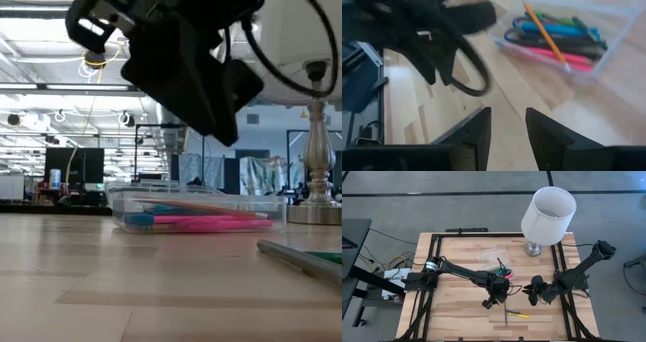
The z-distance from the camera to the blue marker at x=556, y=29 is 10.7 inches.
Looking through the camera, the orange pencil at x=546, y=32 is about 10.6 inches away.
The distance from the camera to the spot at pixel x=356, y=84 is 19.9 inches.
